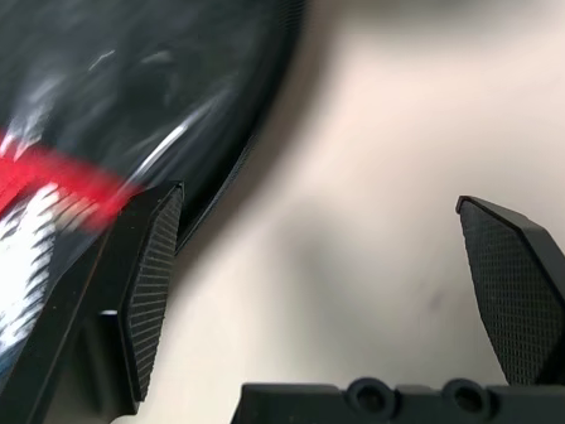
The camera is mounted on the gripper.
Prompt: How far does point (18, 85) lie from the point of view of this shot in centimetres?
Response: 22.8

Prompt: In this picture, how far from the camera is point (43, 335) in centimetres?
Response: 7.8

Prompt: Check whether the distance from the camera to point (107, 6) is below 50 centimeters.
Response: Yes

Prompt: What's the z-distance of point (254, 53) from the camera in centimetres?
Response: 21.9

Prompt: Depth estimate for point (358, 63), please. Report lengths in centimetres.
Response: 22.2

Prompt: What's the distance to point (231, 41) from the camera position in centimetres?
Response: 22.0

